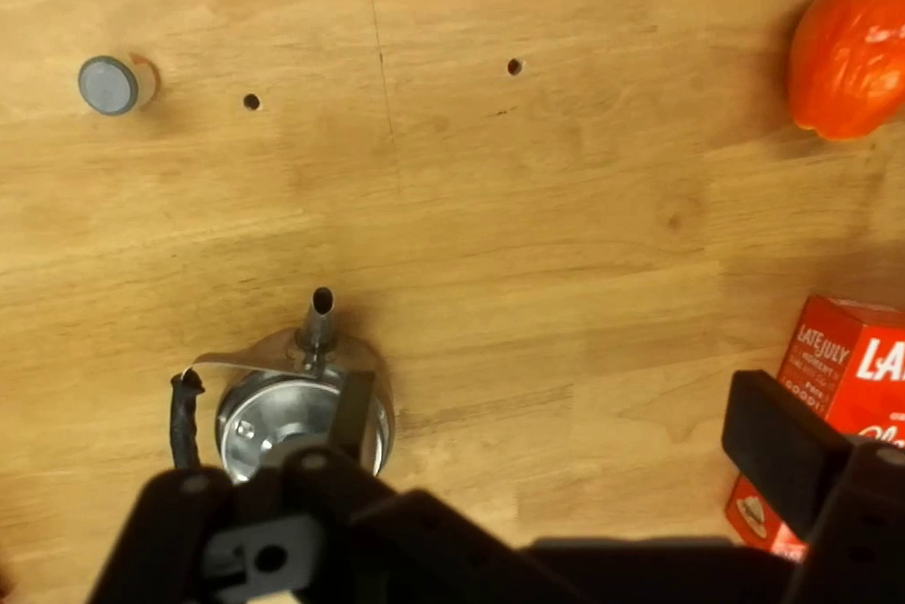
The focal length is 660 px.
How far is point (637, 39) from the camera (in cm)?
39.5
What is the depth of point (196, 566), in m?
0.089
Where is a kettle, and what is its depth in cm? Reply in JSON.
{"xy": [291, 374], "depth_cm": 37.7}
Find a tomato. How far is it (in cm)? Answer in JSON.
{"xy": [868, 44], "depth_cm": 35.0}
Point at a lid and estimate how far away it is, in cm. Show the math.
Pixel: (108, 84)
Endpoints: (89, 104), (126, 67)
Span in the image = √((126 − 89)² + (104 − 67)²) = 52 px
Physical span ≈ 2.7 cm
Distance = focal length × physical span ÷ span in the image = 660 × 2.7 ÷ 52 = 34.3 cm
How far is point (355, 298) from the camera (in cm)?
44.1
